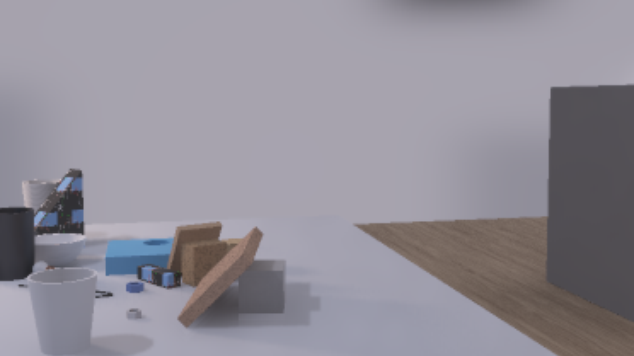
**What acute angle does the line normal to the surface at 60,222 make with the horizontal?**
0°.

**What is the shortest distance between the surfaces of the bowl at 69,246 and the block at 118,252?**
3.4 cm.

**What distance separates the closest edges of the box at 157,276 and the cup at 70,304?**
21.2 cm.

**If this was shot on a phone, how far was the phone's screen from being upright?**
6°.

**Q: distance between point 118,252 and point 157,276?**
12.0 cm.

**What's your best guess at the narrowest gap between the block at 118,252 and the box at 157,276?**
2.4 cm.

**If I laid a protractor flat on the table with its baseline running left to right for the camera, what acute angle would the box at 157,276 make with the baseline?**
45°.

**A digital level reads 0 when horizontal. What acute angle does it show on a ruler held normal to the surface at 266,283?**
0°.

